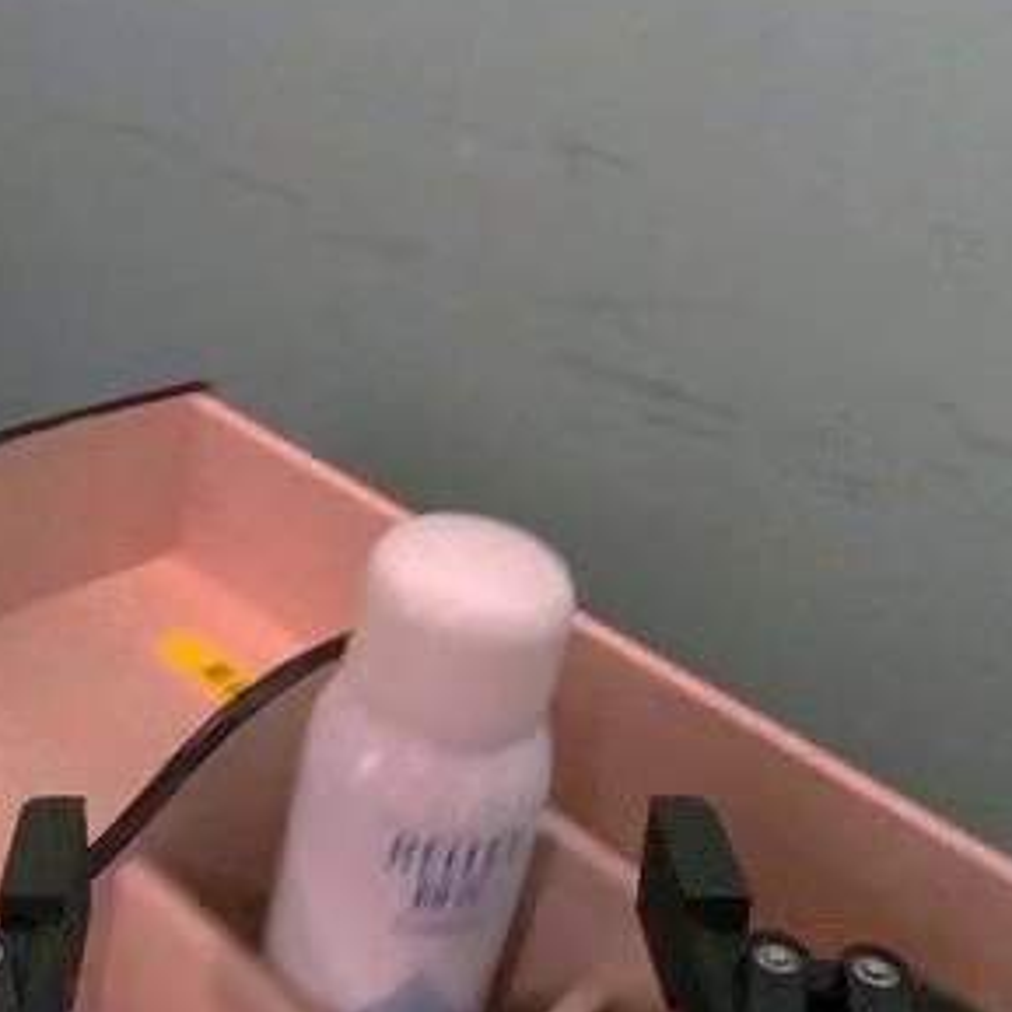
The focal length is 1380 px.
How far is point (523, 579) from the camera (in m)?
0.23
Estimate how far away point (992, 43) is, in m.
0.32
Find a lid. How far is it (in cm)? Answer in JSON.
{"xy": [463, 604], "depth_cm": 21.9}
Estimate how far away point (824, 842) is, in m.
0.29
